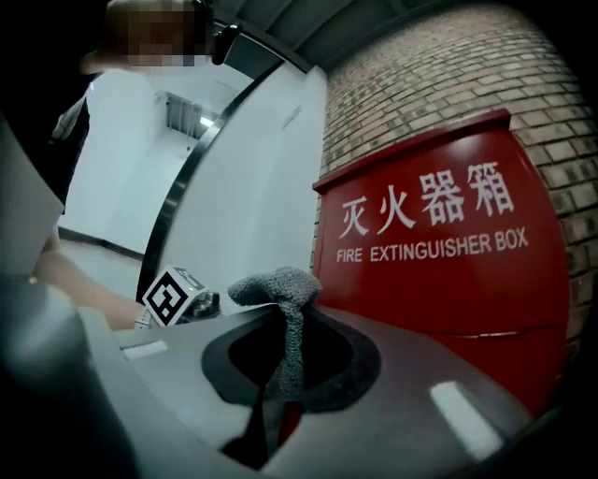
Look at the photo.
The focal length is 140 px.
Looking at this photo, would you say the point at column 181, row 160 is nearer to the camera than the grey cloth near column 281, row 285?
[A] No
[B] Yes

[A]

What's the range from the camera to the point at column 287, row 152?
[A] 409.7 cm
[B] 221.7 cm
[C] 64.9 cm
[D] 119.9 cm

[C]

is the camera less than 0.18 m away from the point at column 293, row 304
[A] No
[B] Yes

[B]

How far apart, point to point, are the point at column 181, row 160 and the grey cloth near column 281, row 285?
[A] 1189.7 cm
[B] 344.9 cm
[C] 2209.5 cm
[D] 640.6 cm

[B]

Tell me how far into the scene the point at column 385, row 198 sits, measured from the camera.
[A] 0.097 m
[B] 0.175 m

[B]

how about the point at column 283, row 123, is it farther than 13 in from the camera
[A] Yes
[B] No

[A]

